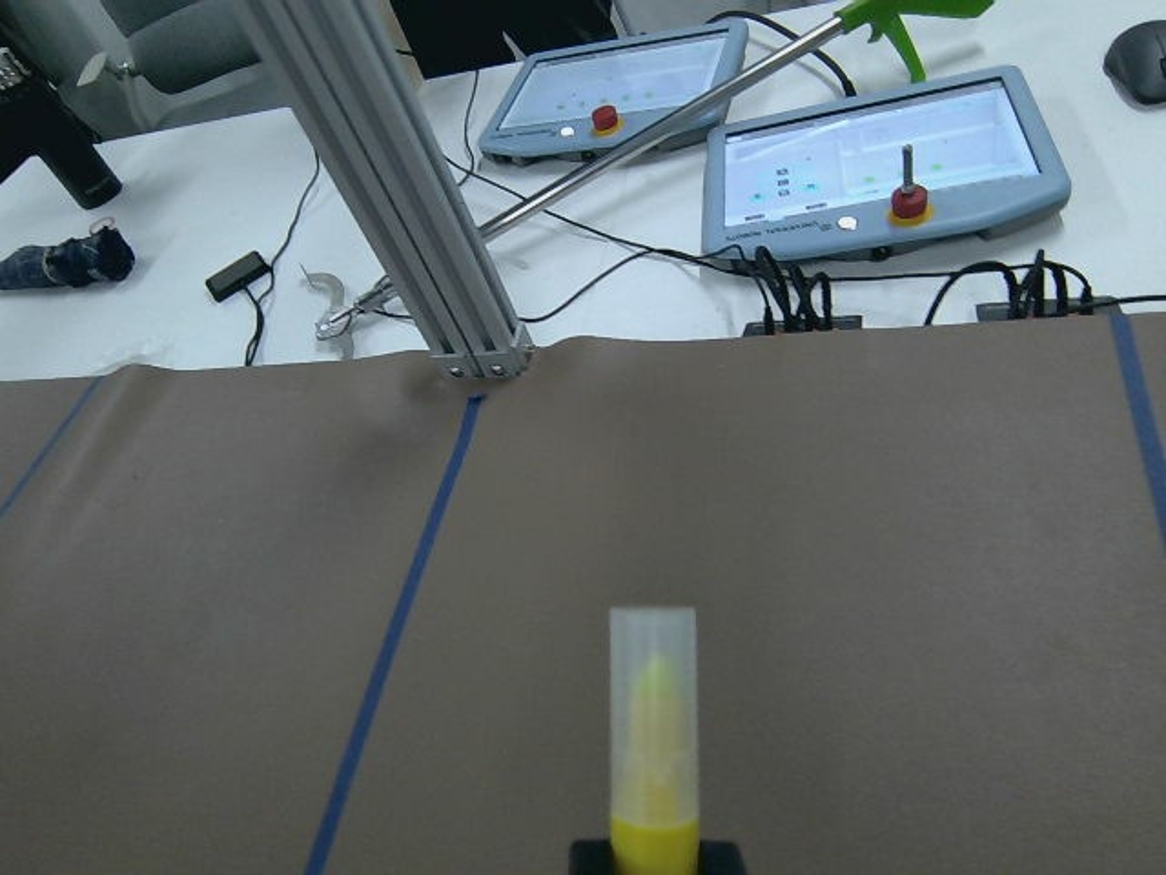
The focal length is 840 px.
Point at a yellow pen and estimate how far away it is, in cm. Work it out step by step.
Location: (653, 638)
Edges: (611, 741), (696, 741)
Apparent size = 696 - 611 = 85 px
Real size: about 1.5 cm
Depth = focal length * real size / apparent size = 840 * 1.5 / 85 = 14.8 cm
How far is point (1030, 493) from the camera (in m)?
0.43
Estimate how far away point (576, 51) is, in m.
1.08
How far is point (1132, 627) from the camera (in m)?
0.38
